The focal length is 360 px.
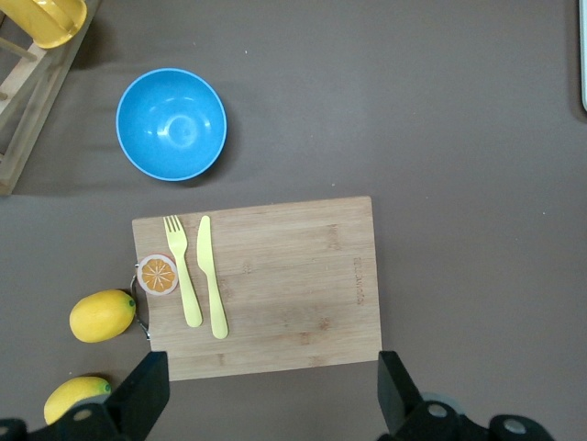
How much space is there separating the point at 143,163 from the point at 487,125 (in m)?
0.47

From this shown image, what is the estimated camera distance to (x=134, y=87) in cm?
42.5

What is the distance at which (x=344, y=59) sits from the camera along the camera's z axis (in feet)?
1.57

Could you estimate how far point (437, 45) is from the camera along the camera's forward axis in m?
0.48

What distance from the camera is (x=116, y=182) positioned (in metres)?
0.49

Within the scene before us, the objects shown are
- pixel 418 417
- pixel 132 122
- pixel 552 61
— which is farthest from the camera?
pixel 552 61

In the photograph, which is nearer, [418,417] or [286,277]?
[418,417]

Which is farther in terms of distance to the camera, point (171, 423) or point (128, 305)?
point (171, 423)

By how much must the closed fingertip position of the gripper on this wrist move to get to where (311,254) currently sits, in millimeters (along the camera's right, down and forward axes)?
(31, -20, 328)

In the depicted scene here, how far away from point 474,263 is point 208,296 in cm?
38.4

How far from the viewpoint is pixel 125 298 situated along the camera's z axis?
1.553 feet

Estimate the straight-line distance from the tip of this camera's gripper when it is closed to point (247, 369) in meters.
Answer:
0.38

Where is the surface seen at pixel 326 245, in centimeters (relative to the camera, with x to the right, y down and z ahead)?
(4.1, 2.9, 49.1)

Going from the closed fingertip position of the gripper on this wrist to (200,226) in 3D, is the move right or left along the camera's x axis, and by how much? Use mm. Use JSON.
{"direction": "left", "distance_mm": 120}

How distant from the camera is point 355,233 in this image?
49.1 cm

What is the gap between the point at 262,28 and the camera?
0.47 metres

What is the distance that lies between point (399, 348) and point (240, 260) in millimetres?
268

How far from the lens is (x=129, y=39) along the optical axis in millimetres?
471

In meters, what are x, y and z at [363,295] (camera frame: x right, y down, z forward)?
(0.095, 0.100, 0.501)

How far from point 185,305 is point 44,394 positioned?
0.26 m

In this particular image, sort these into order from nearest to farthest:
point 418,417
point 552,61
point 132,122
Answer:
point 418,417, point 132,122, point 552,61

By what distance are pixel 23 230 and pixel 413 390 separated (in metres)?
0.57

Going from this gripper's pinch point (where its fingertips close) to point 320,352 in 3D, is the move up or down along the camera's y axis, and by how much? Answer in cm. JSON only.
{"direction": "down", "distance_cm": 12.0}

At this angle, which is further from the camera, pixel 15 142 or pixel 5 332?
pixel 5 332

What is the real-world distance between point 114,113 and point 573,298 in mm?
710

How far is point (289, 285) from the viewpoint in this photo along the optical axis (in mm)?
496

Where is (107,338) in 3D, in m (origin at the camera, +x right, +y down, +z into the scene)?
(-0.251, 0.151, 0.469)
